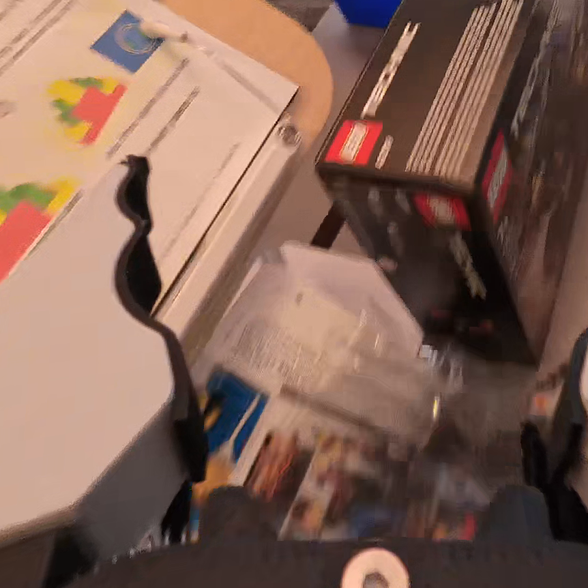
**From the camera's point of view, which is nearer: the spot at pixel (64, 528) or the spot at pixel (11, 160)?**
The spot at pixel (64, 528)

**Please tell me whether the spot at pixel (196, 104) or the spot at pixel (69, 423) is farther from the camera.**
The spot at pixel (196, 104)

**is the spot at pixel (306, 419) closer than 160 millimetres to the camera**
No

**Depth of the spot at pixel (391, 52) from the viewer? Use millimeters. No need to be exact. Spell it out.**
Two hundred thirty-seven millimetres

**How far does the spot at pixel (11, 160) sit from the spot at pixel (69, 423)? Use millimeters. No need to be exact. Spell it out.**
Two hundred thirteen millimetres

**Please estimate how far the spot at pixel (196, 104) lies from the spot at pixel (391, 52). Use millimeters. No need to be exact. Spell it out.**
One hundred millimetres

